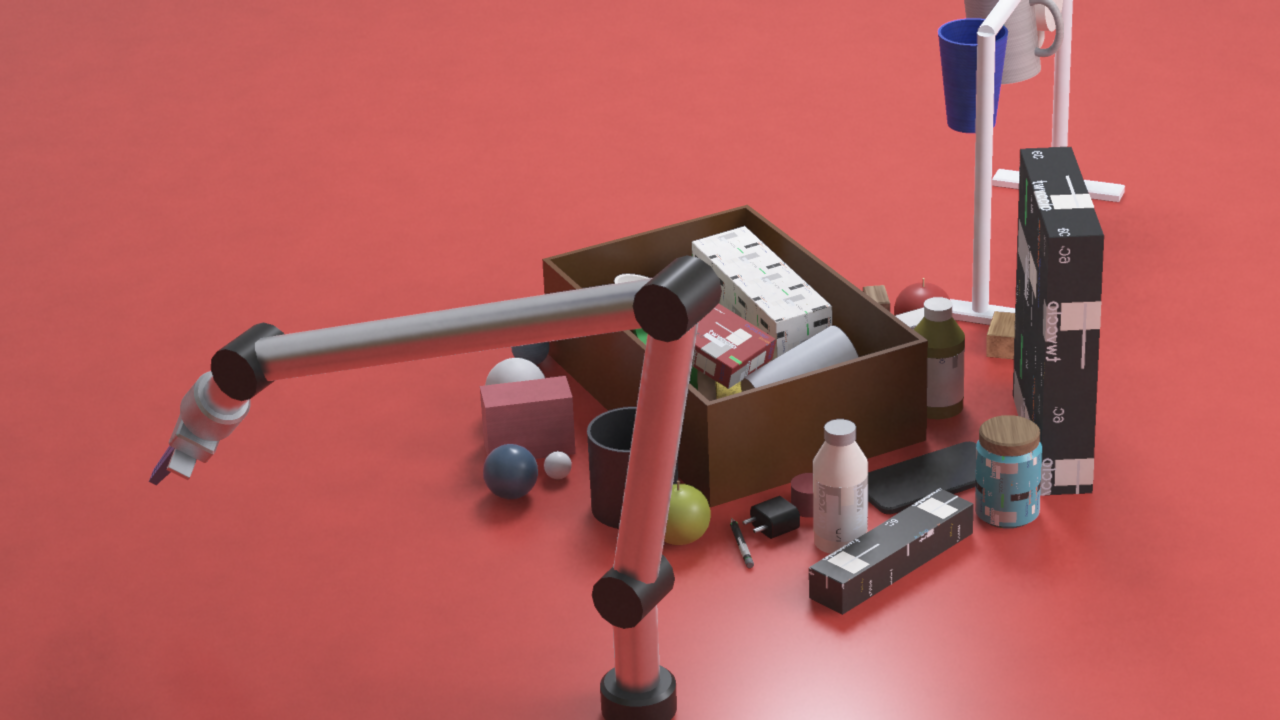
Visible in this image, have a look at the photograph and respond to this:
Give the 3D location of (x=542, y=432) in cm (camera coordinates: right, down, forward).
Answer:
(-10.2, 7.6, 297.9)

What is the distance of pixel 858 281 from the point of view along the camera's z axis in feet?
10.890

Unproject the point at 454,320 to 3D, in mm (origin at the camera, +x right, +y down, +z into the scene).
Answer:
(-160, -34, 2457)

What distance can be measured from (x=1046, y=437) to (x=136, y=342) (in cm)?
106.8

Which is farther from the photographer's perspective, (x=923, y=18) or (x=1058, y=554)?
(x=923, y=18)

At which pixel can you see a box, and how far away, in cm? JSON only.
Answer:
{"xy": [730, 347], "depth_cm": 296.0}

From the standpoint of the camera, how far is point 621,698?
8.372 feet

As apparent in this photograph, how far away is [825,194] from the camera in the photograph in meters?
3.527

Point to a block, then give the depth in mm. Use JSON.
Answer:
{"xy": [529, 416], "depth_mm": 2967}

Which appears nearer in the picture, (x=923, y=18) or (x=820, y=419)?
(x=820, y=419)

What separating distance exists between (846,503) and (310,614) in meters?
0.533

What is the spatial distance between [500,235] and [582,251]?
33.1cm

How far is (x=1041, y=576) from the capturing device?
2.761 meters

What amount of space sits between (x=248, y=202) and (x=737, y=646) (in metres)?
1.165

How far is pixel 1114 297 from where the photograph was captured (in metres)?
3.260

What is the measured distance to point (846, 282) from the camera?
120.41 inches

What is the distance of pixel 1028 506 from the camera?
282.6 cm

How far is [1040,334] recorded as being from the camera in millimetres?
2836

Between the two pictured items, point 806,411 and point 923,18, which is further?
point 923,18
